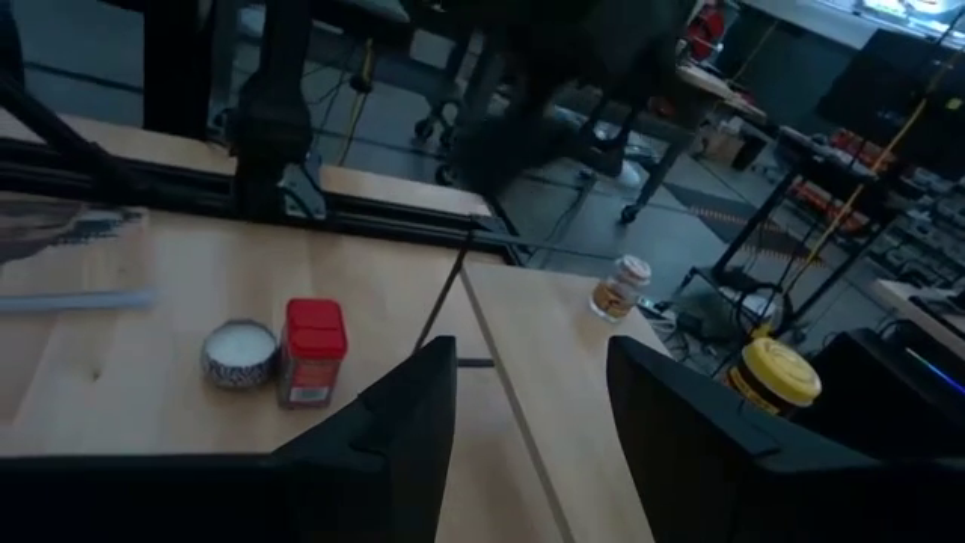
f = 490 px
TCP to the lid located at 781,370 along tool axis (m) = 0.175
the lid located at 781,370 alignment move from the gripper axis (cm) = right by 17.8; down by 11.2
